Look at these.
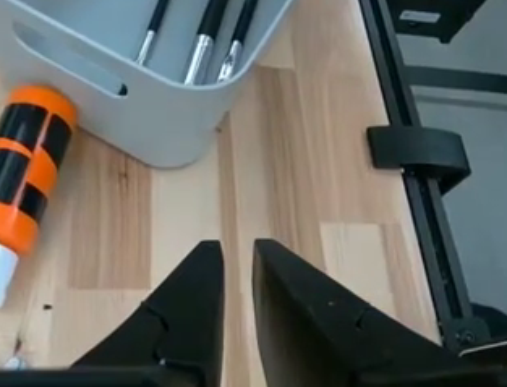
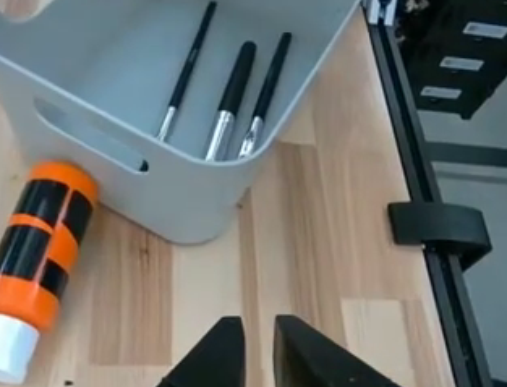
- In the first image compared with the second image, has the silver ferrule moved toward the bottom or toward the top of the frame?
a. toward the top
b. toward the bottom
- a
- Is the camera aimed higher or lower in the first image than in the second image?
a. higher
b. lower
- b
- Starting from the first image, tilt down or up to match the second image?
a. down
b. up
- b
